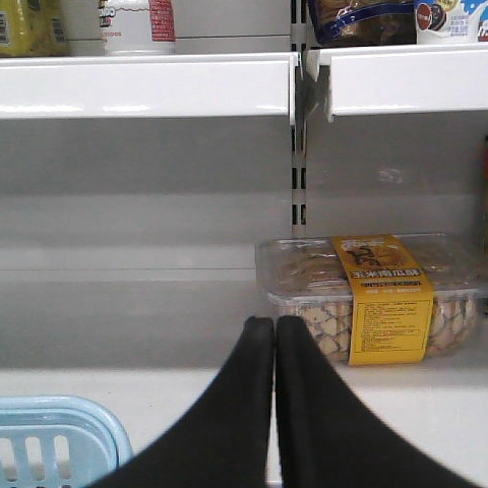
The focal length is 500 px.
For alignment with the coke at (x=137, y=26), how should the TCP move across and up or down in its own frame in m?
Left 0.090 m, up 0.078 m.
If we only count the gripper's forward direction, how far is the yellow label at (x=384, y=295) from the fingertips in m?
0.297 m.
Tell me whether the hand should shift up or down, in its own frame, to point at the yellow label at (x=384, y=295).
Down.
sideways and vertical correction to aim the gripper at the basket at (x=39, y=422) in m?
Left 0.142 m, down 0.149 m.
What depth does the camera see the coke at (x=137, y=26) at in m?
0.344 m.
